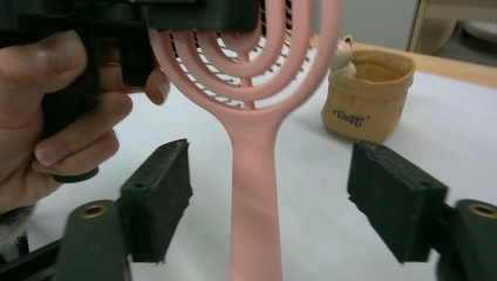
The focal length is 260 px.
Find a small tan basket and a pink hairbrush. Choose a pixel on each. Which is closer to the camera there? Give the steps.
Small tan basket: pixel (361, 114), depth ~ 25.0 cm
Pink hairbrush: pixel (212, 56), depth ~ 10.1 cm
Comparison: 10.1 < 25.0
Closer: pink hairbrush
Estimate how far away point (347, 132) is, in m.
0.274
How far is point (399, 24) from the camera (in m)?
1.263
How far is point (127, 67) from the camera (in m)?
0.157
